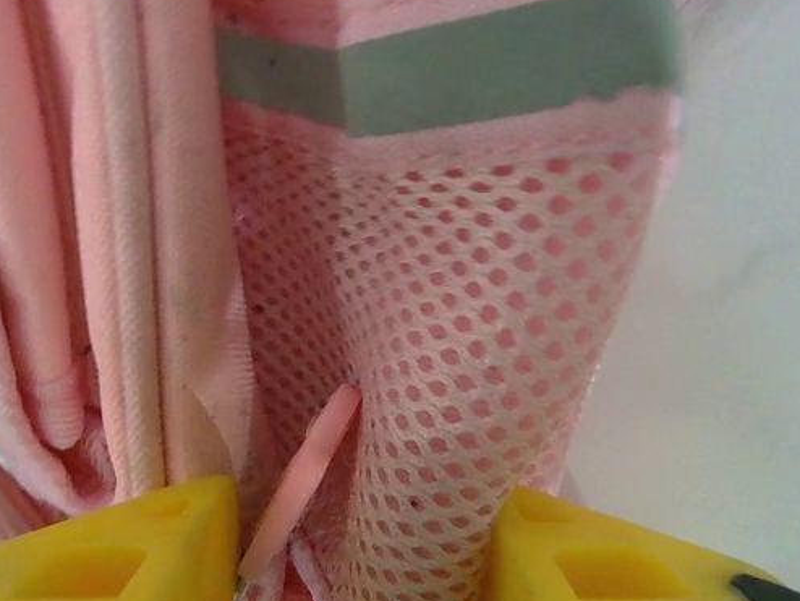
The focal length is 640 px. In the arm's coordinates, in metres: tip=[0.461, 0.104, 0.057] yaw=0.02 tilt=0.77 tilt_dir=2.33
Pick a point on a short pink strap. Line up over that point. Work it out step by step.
Short pink strap: at (306, 470)
Where the gripper would land: (352, 512)
Error right in the image ≈ 0.006 m, ignoring height (the point only appears left of the landing spot because of the viewpoint)
Error up in the image ≈ 0.010 m
Image right, in the arm's axes = (cos(yaw), sin(yaw)) = (cos(0.02), sin(0.02)) = (1.000, 0.020)
Image up, in the arm's axes = (-sin(yaw), cos(yaw)) = (-0.020, 1.000)
Move = error right * image right + error up * image up = 0.006 * (1.000, 0.020) + 0.010 * (-0.020, 1.000) = (0.006, 0.010) m
New position = tip + move = (0.461, 0.104) + (0.006, 0.010) = (0.467, 0.114) m
Length of the move = sqrt(0.006^2 + 0.010^2) = 0.012 m
Lined up to begin with (within 0.02 m)? 0.012 < 0.02, so yes
